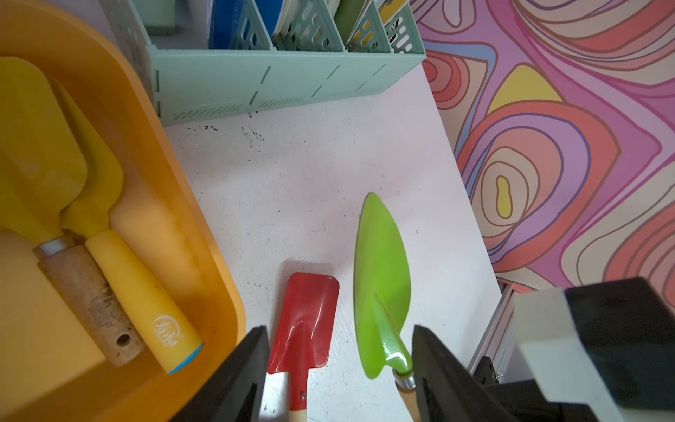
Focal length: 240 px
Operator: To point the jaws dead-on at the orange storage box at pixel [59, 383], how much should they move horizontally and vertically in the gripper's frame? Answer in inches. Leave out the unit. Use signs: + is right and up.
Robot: (-7.0, -2.9)
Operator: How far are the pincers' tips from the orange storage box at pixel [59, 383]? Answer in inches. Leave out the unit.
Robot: 7.7
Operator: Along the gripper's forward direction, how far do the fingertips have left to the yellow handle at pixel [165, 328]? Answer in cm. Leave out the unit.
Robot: 4.3
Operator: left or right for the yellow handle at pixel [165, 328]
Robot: left
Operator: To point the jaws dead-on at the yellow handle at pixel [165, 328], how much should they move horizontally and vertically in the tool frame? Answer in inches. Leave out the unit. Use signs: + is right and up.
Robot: (-4.5, -2.0)
